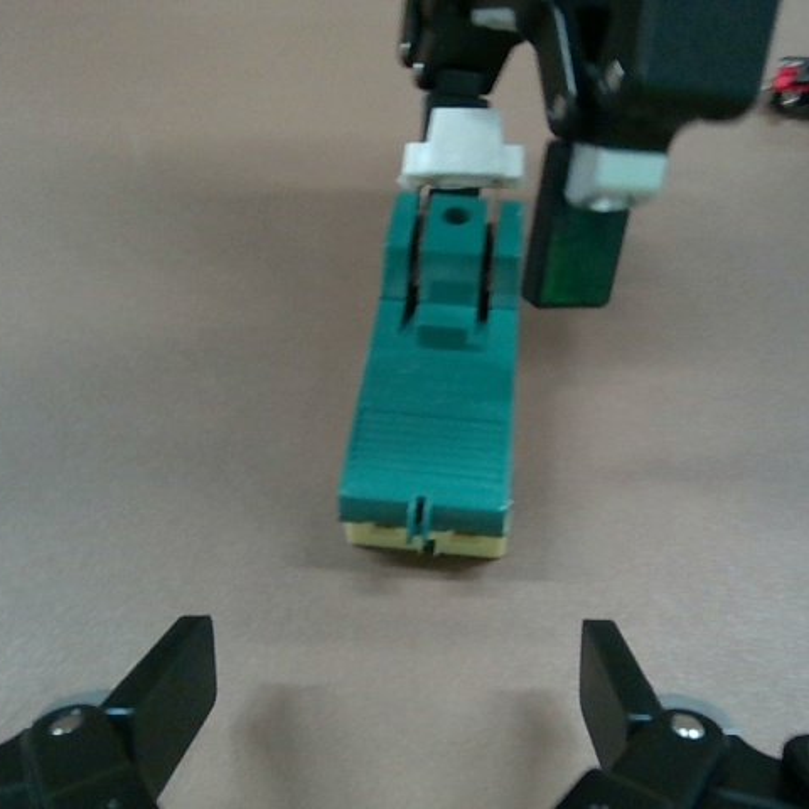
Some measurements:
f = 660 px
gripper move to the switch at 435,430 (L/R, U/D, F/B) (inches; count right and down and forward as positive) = (0.4, -2.2, 0.4)
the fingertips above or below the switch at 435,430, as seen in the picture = below
